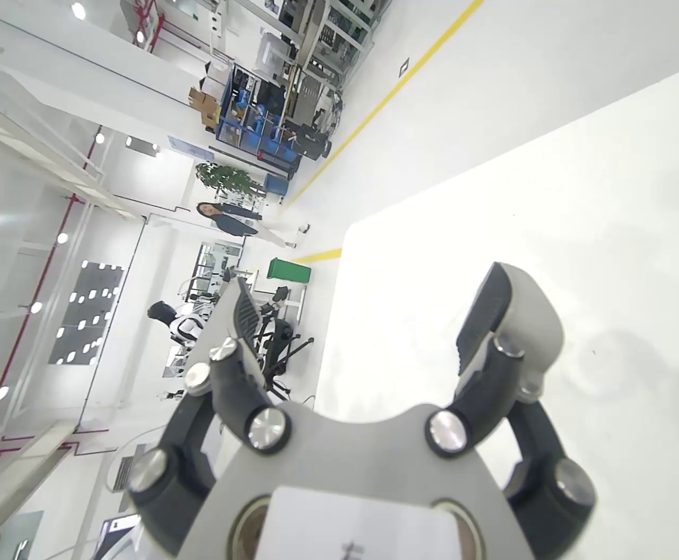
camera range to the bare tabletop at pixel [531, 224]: 28.9 centimeters
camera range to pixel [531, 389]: 7.5 centimeters
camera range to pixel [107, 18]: 395.2 centimeters
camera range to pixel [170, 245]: 553.5 centimeters
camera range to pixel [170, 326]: 243.5 centimeters
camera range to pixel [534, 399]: 7.4 centimeters
